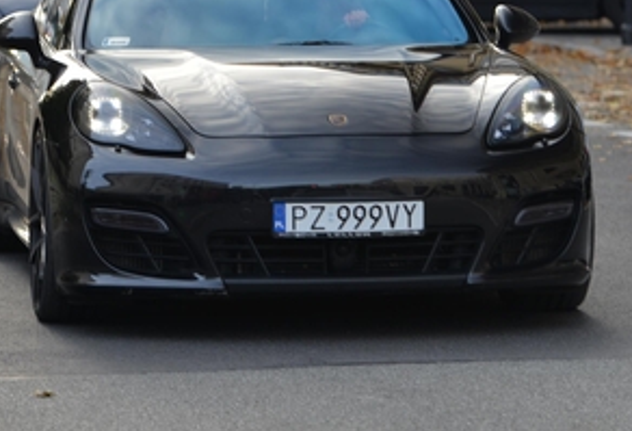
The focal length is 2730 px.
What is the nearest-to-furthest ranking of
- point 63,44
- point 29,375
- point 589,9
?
point 29,375, point 63,44, point 589,9

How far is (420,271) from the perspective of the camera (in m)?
8.69

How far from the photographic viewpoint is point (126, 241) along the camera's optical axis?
871 centimetres

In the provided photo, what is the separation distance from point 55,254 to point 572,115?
176 centimetres

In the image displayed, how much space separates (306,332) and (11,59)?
2.33m

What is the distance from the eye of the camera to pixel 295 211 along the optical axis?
8530 millimetres

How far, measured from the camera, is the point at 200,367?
829cm

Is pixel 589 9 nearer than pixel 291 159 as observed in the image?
No

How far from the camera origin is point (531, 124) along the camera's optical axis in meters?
8.84

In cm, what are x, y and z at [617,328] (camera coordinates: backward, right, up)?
(-901, 100, -37)

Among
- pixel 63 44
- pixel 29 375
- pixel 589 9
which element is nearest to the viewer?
pixel 29 375

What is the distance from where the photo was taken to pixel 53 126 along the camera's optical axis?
9.10 metres

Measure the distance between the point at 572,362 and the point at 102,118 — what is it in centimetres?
175

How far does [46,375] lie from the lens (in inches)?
321

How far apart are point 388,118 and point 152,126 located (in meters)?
0.76

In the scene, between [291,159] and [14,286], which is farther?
[14,286]

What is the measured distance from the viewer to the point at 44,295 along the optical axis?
357 inches

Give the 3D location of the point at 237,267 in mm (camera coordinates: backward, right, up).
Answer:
(-8649, -250, -164)

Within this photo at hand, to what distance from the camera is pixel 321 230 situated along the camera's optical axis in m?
8.55

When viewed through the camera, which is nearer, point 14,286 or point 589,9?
point 14,286

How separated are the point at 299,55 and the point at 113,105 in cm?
84

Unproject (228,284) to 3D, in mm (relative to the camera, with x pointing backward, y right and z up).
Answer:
(-8635, -277, -219)

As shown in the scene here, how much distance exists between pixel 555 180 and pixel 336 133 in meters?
0.73
